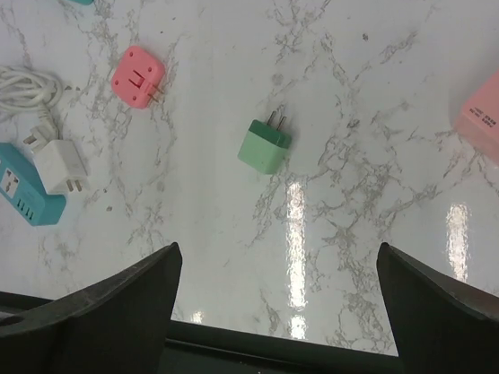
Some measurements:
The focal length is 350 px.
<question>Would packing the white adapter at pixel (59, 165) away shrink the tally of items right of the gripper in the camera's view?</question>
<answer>no</answer>
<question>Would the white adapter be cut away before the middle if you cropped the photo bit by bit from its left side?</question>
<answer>yes</answer>
